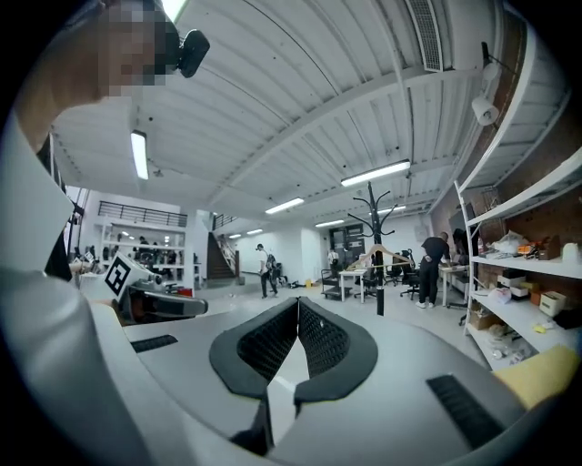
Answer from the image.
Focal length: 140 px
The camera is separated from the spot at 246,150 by 199 centimeters.
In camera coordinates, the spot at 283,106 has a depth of 130 centimeters.
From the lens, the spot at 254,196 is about 356 centimeters away.
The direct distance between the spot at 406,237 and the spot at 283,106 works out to 593 centimeters.
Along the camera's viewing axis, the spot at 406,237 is 469 centimeters out.
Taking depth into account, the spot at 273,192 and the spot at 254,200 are 71 centimeters apart.
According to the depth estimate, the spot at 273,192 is 353 centimeters from the camera.
